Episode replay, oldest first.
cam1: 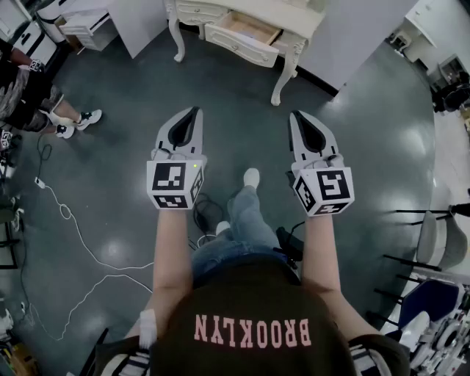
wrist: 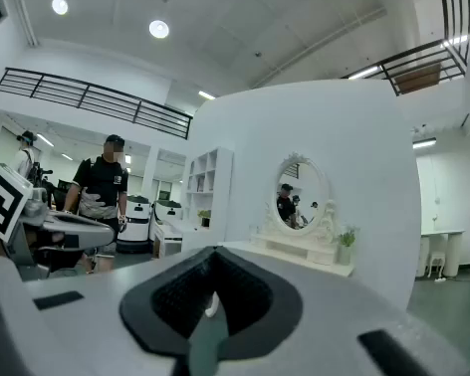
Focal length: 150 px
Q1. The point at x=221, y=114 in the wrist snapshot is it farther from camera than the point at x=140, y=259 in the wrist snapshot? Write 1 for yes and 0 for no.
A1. 1

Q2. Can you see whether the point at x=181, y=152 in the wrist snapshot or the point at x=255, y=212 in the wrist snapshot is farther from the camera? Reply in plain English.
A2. The point at x=181, y=152 in the wrist snapshot sits farther back.

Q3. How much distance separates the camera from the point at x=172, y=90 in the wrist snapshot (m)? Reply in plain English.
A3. Estimated at 4.16 m.

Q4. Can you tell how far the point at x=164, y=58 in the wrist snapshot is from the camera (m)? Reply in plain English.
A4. Depth: 3.30 m.

